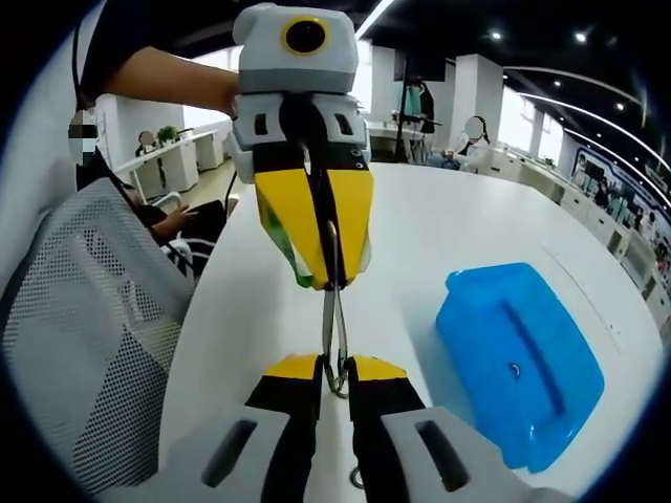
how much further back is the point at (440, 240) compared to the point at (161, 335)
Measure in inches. ~5.2 inches.
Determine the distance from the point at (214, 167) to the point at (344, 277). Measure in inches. ~165.5 inches.
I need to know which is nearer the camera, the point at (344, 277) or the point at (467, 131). The point at (344, 277).
